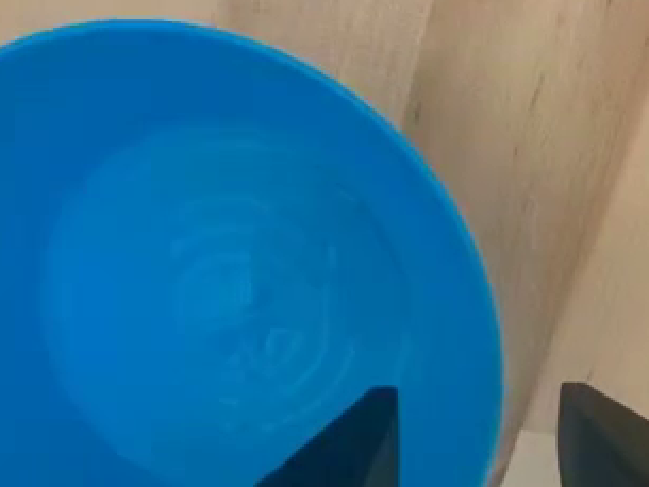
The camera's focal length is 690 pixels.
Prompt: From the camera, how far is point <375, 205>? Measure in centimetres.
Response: 15.7 centimetres.

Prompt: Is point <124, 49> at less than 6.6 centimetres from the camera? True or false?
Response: False.

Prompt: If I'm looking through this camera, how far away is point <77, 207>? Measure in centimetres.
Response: 16.7 centimetres.

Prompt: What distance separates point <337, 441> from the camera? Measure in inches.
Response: 3.2 inches.

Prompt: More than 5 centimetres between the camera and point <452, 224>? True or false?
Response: True.

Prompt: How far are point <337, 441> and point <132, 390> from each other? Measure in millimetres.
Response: 107 millimetres.

